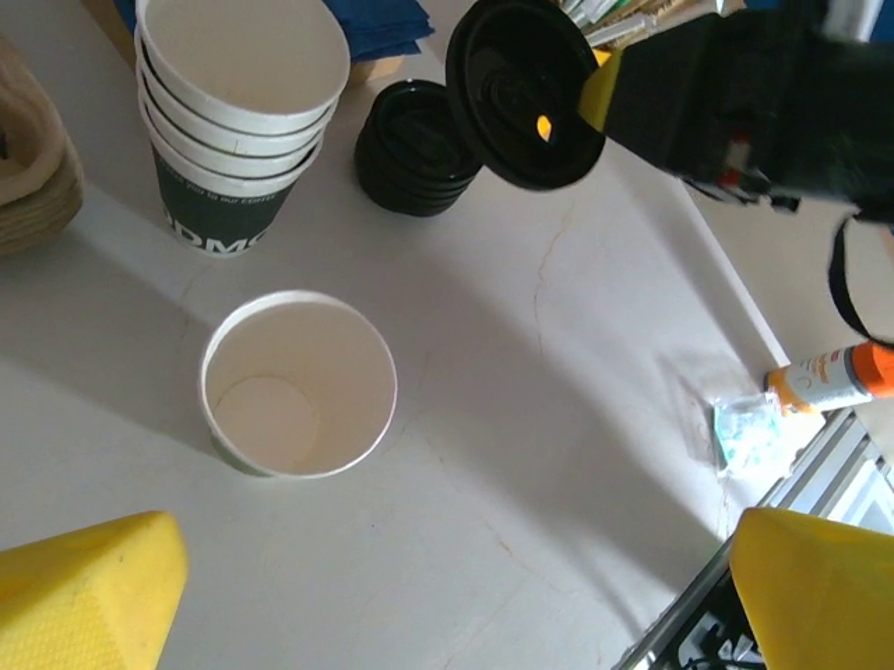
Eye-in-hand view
For the longest reach from an image edge to the cup, should the arm enter from the right or left edge?

right

Suppose someone at the camera is told the black lid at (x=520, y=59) is rightward of the cup. Were they told the truth?

yes

